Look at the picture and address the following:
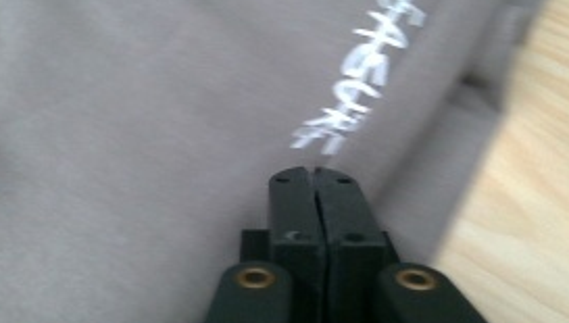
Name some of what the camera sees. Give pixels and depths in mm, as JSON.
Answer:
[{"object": "white lettering", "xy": [369, 51], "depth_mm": 149}]

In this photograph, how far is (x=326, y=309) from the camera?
0.251ft

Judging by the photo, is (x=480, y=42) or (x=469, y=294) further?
(x=480, y=42)

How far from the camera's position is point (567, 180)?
0.13m

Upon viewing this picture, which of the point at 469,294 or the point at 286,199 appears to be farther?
the point at 469,294

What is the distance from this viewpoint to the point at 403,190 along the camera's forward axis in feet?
0.38

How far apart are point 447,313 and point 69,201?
0.10 meters

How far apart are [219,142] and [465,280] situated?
76mm

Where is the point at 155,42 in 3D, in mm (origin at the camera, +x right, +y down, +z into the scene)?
(-46, -42, 159)

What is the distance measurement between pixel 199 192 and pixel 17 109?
0.233ft

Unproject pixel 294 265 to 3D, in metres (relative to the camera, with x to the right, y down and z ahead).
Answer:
(0.002, 0.017, 0.076)

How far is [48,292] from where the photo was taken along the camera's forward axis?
3.83 inches

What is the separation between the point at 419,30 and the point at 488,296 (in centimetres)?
8.6

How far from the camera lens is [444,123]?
13.0 centimetres

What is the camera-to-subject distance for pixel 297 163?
0.395 feet

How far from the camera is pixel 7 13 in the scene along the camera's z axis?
0.539 ft

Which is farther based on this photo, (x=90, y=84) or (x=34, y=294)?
(x=90, y=84)

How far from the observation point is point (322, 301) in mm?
77
